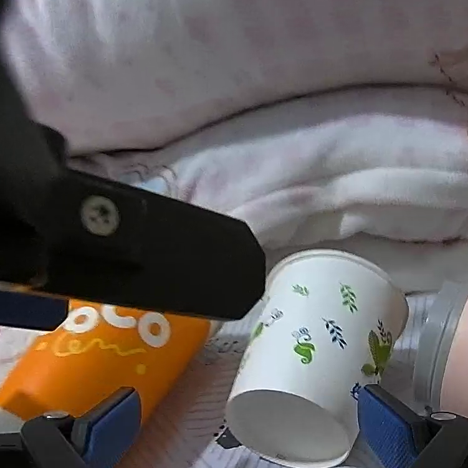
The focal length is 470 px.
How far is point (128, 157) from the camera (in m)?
0.345
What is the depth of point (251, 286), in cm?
8.5
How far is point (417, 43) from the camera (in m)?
0.234
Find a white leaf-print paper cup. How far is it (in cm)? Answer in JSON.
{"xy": [317, 356], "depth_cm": 16.9}
